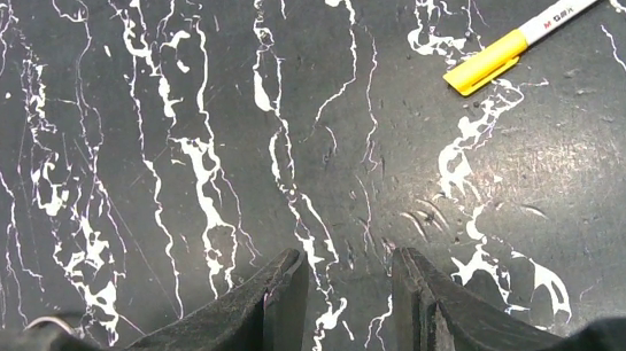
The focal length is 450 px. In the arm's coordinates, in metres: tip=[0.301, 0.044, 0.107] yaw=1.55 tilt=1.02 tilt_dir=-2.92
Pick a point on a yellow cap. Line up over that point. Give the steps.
Yellow cap: at (474, 72)
Going straight down, the gripper lands at: (407, 244)
Gap right in the picture ≈ 0.038 m
Gap up in the picture ≈ 0.085 m
Picture right, in the arm's axes = (cos(yaw), sin(yaw)) = (cos(1.55), sin(1.55)) = (0.021, 1.000)
Picture up, in the arm's axes = (-sin(yaw), cos(yaw)) = (-1.000, 0.021)
Move = gap right × picture right + gap up × picture up = 0.038 × (0.021, 1.000) + 0.085 × (-1.000, 0.021) = (-0.084, 0.040) m
Target = tip + move = (0.301, 0.044) + (-0.084, 0.040) = (0.217, 0.084) m
Length of the move = √((-0.084)² + 0.040²) = 0.093 m
Already lined up (within 0.02 m)? 0.093 ≥ 0.02, so no
